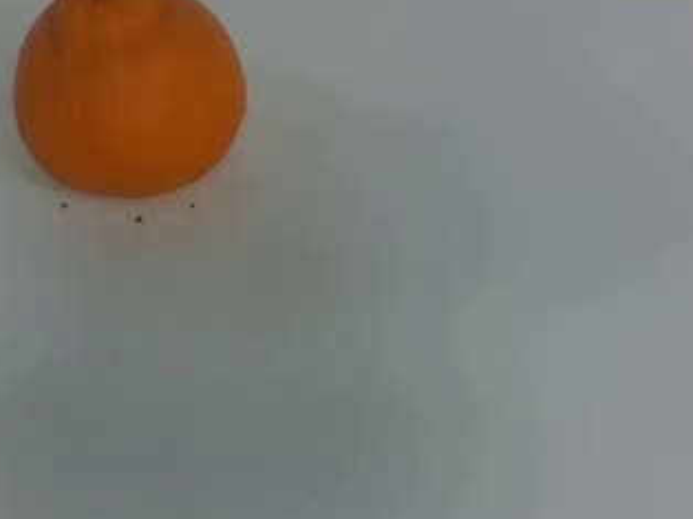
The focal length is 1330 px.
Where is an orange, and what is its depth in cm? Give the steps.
Location: (126, 89)
Endpoints: (27, 39), (232, 141)
Size in pixels = √((232 - 27)² + (141 - 39)²) = 229 px
Physical size ≈ 8.1 cm
Distance = focal length × physical size / size in pixels = 1330 × 8.1 / 229 = 47.0 cm
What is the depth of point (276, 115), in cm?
52.6
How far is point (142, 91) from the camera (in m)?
0.447
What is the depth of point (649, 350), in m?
0.448
